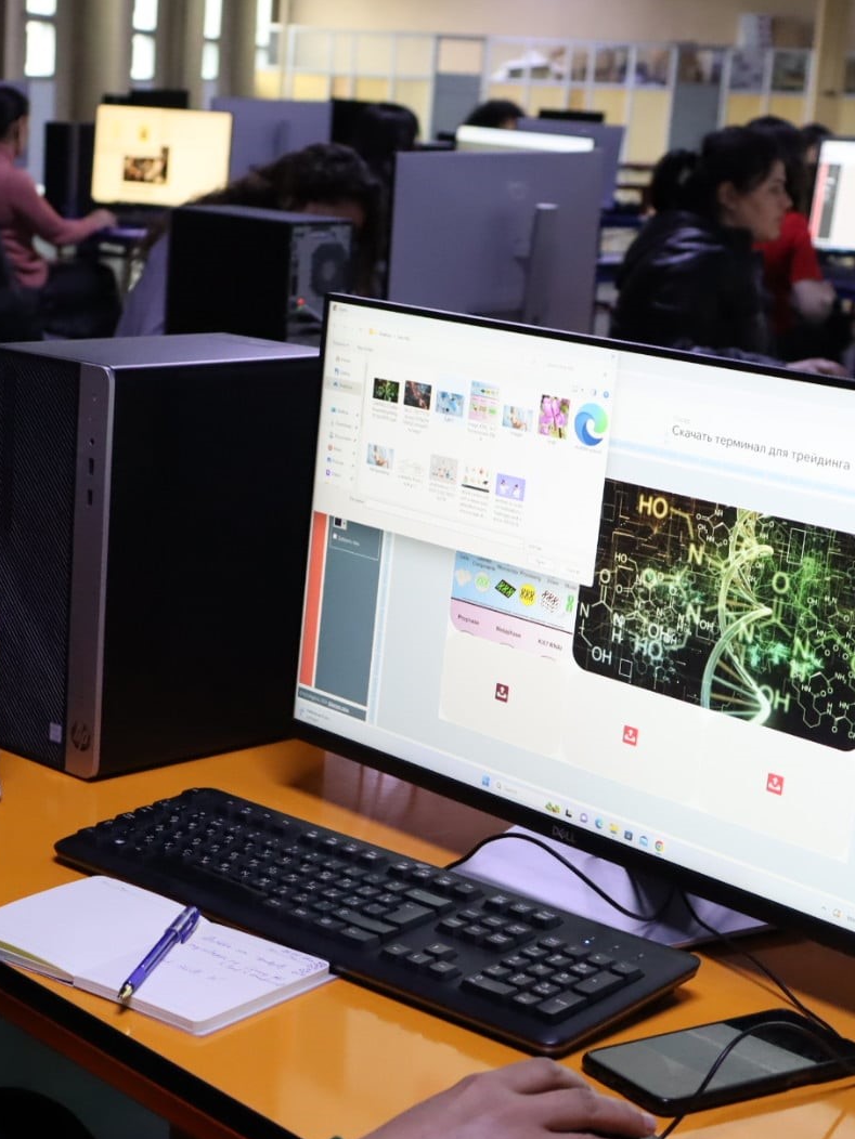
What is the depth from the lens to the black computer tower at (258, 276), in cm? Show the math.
Edge pixels: (166, 276), (350, 276)
Physical span across the line of sight ≈ 26.7 cm
Span in the image = 350 - 166 = 184 px
Focal length ≈ 1760 px
Distance = focal length * physical span / span in the image = 1760 * 26.7 / 184 = 255.4 cm
